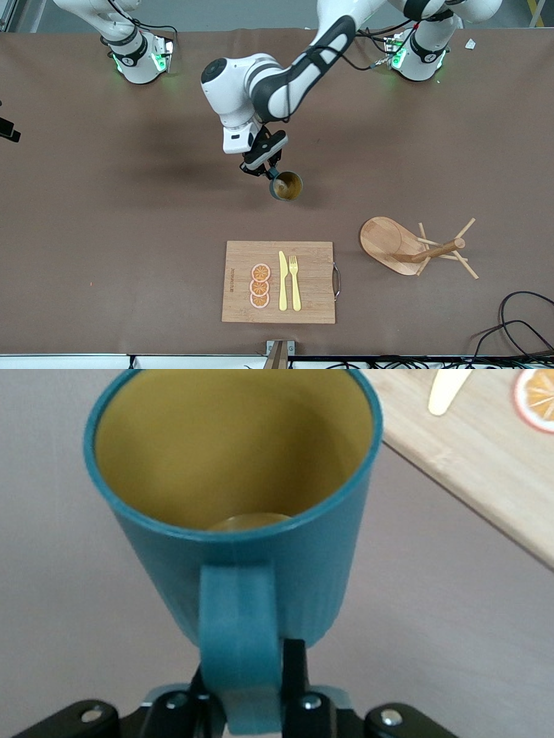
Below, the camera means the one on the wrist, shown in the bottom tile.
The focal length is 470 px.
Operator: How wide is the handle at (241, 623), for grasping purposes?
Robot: 1.8 cm
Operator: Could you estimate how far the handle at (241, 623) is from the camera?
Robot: 10.8 cm
